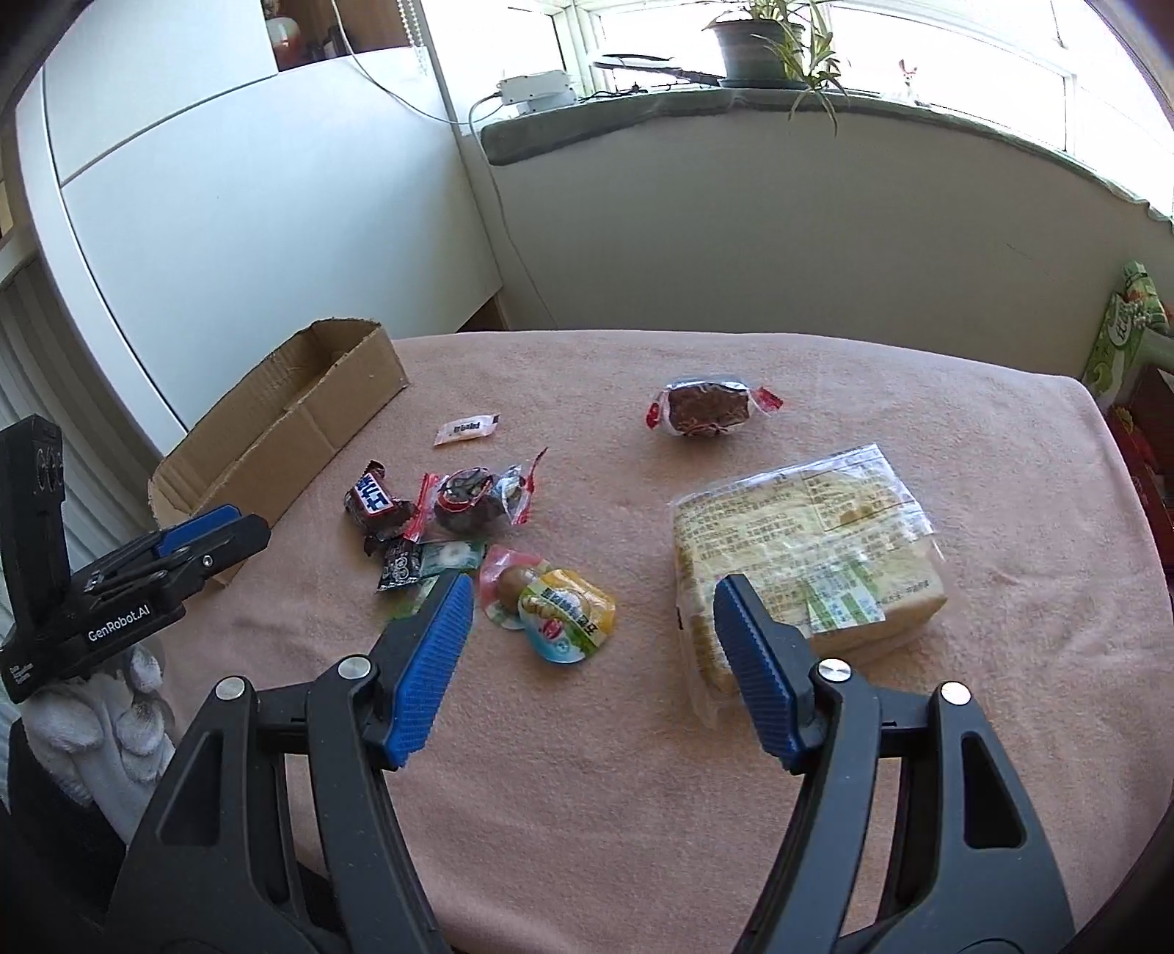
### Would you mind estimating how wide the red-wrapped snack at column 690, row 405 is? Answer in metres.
I'd say 0.033 metres.

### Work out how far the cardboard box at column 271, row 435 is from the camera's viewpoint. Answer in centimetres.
Somewhere near 27.0 centimetres.

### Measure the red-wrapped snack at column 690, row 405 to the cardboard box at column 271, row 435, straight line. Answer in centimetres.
Estimated: 28.9 centimetres.

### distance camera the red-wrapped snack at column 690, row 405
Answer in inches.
The depth is 9.6 inches.

